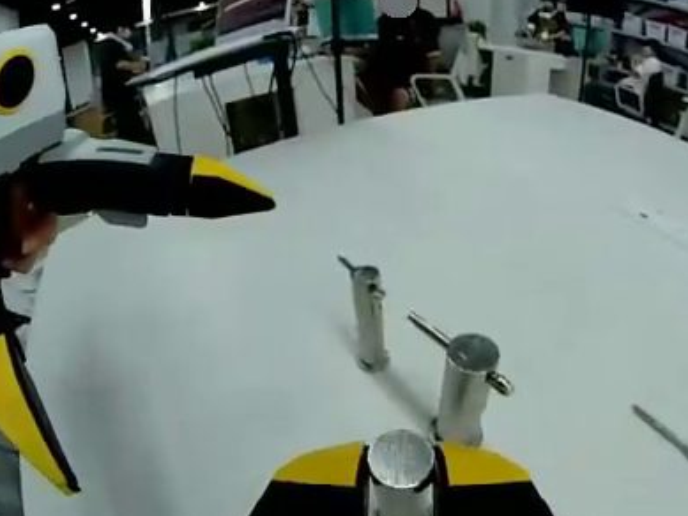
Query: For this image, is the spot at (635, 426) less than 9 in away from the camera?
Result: Yes
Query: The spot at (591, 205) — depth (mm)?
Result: 328 mm
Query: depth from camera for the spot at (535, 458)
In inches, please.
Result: 5 in
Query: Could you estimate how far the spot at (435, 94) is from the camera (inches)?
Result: 87 in
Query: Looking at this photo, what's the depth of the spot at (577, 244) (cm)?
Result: 27 cm
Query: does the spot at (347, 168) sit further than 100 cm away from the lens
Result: No
